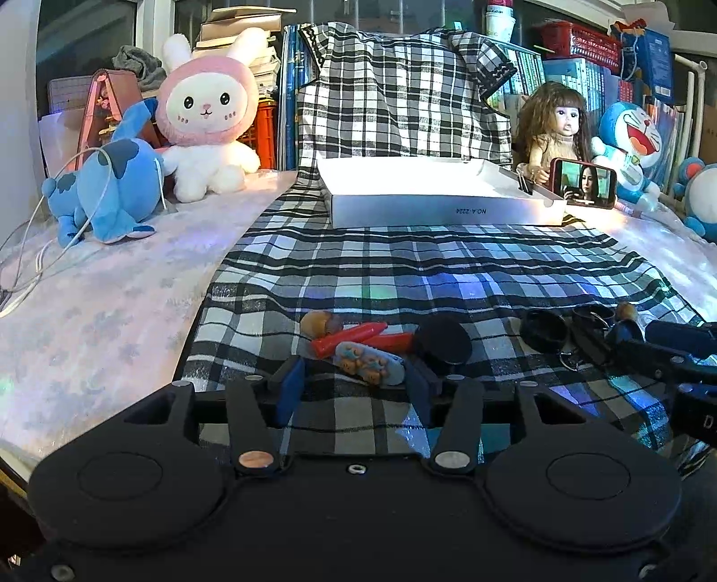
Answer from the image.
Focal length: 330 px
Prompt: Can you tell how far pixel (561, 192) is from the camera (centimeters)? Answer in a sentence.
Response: Pixel (561, 192) is at a depth of 48.3 centimeters.

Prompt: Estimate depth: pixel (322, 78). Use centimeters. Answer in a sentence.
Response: The depth of pixel (322, 78) is 51.4 centimeters.

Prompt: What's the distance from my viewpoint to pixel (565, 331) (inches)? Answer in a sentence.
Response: The distance from the camera to pixel (565, 331) is 7.2 inches.

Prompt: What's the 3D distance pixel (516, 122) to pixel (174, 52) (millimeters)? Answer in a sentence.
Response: The direct distance between pixel (516, 122) and pixel (174, 52) works out to 653 millimeters.

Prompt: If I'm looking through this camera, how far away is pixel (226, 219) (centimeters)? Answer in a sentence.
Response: In this image, the depth of pixel (226, 219) is roughly 37.3 centimeters.

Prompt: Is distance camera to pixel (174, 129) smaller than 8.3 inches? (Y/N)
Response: N

